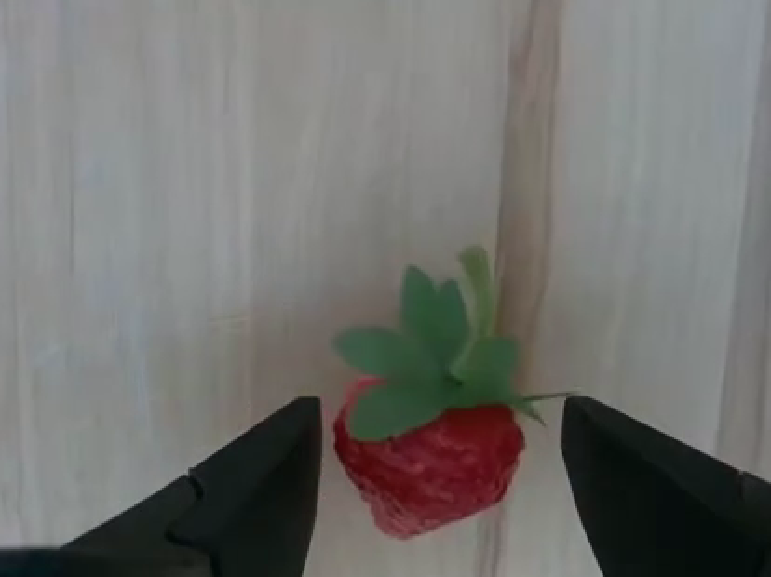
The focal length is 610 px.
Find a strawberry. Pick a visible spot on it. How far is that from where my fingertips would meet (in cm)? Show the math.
Where the fingertips would meet: pixel (447, 429), depth ≈ 11.0 cm
Strawberry: pixel (425, 440), depth ≈ 10.9 cm
Forward = object depth - fingertip depth = 10.9 - 11.0 = -0.1 cm
Right of the fingertips ≈ -0.4 cm
Down from the fingertips ≈ 0.2 cm
Distance = √(forward² + right² + down²) = √((-0.1)² + (-0.4)² + 0.2²) = 0.5 cm
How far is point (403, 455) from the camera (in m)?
0.11
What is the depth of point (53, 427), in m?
0.12
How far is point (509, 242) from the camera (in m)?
0.12
